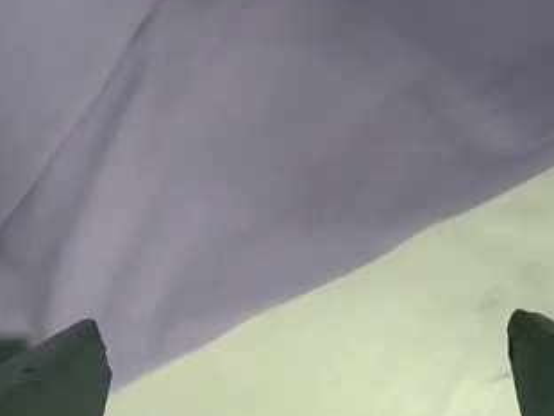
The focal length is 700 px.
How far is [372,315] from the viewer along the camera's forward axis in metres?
0.256

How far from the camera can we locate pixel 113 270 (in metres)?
0.292

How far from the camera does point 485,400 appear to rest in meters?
0.254

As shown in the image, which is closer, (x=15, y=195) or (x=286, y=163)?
(x=286, y=163)

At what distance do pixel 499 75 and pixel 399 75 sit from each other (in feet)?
0.101

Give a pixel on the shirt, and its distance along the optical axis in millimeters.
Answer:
(331, 24), 221 millimeters

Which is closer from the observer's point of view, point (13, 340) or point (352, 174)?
point (352, 174)

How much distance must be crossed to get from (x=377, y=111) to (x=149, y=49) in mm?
84

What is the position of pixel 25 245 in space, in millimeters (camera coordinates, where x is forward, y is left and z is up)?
(306, 110, -17)

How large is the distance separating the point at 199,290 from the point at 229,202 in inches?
1.71

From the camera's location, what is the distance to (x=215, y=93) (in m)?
0.244

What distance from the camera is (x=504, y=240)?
0.747 ft

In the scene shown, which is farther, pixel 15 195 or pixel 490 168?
pixel 15 195

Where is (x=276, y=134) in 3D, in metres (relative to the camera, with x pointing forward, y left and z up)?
(0.242, 0.000, 0.025)

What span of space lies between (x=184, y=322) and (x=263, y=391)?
1.75 inches

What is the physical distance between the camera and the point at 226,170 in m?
0.254

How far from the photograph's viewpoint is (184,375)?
0.993 feet

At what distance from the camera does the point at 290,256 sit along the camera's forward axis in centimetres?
25.9
